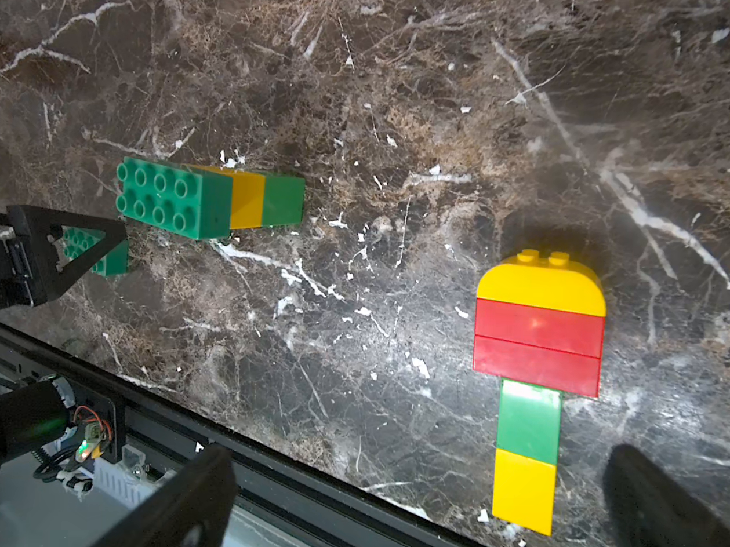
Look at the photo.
### how far away is pixel column 693, row 105 from the camera in this shot
In m, please.
0.164 m, roughly.

### From where this photo was taken, how far away is pixel column 275, row 2? In m, please.
It's about 0.284 m away.

### Pixel column 185, row 369 — depth? In m, please.
0.400 m.

### Determine whether pixel column 529, row 134 or pixel column 323, row 218 is closer to the camera.
Pixel column 529, row 134, by the look of it.

### I want to know how far pixel column 326, row 418 is from the camera. In m, please.
The depth is 0.318 m.

